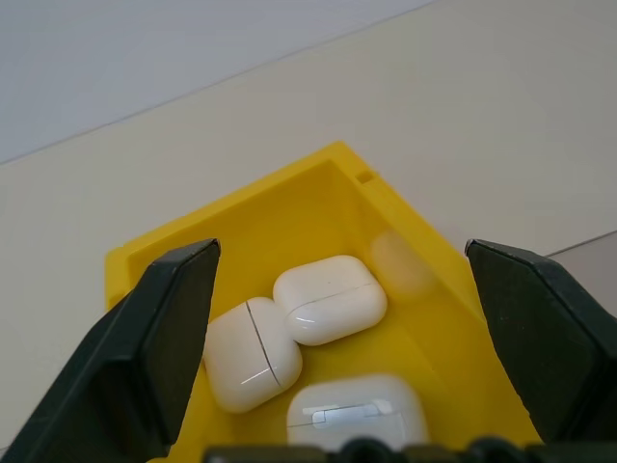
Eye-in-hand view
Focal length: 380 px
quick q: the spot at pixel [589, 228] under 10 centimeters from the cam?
No
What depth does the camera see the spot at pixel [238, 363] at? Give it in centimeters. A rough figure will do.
17
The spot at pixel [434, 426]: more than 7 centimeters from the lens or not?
Yes
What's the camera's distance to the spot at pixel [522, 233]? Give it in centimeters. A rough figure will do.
20
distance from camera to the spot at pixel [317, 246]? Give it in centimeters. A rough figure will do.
18
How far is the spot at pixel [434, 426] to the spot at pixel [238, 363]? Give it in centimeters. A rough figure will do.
8
